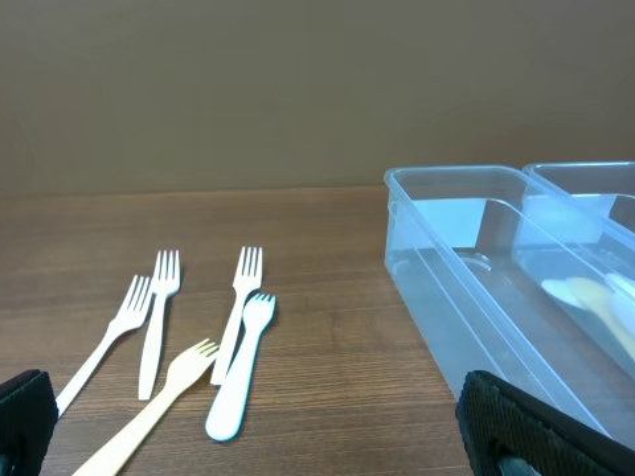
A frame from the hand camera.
If the beige spoon at (590, 291) were pushed a little toward the left edge of the frame, would it get farther from the centre?
a: yes b: no
Answer:
b
Would a small rightward step of the gripper, as seen by the wrist camera, shrink its side-to-side gap to the beige spoon at (590, 291)?
a: no b: yes
Answer:
b
To tow the white plastic fork at (128, 321) further from the centre of the photo, which side of it should the rope be tied to, left or right?
a: right b: left
Answer:
b
